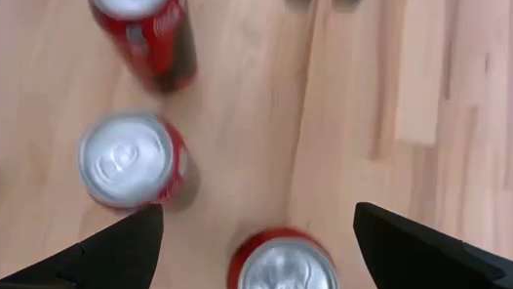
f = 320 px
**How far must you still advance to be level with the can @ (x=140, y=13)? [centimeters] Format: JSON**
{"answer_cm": 12.2}

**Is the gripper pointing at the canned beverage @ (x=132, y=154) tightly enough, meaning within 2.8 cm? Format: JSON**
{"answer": false}

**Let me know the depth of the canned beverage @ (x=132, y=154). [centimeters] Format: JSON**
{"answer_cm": 18.0}

